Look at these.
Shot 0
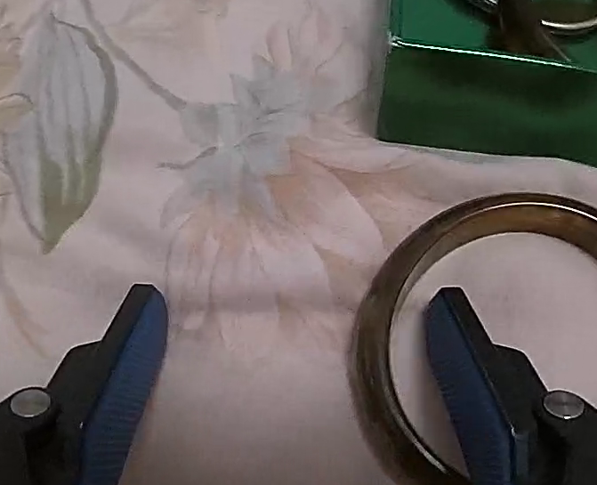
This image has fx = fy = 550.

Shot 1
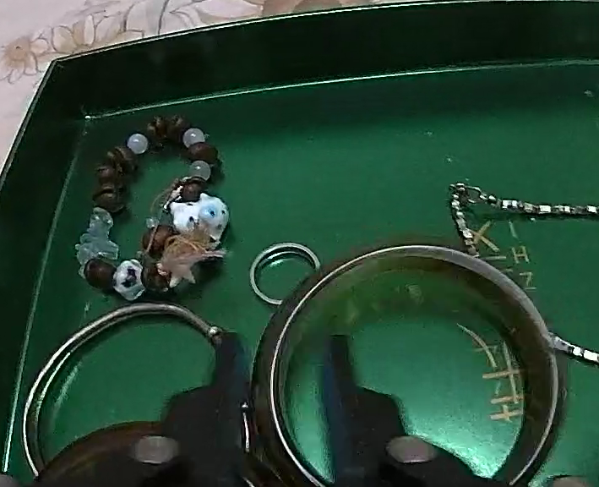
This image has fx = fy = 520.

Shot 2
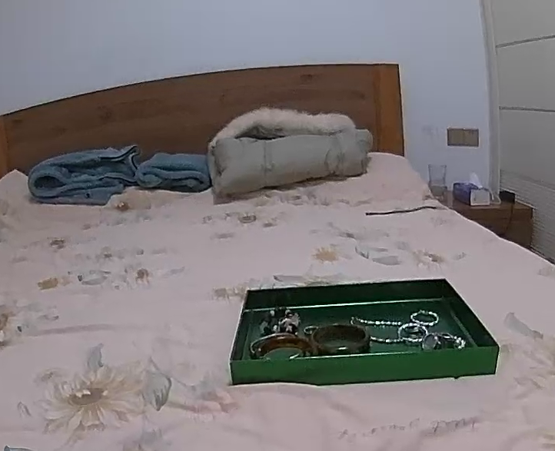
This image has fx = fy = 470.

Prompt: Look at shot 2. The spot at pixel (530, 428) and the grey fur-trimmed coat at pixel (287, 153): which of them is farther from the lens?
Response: The grey fur-trimmed coat at pixel (287, 153)

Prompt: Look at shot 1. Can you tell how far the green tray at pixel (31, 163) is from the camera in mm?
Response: 164 mm

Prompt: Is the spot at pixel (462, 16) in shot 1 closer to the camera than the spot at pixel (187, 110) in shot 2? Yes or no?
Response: Yes

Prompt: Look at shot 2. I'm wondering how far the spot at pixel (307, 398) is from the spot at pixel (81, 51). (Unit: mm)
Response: 1942 mm

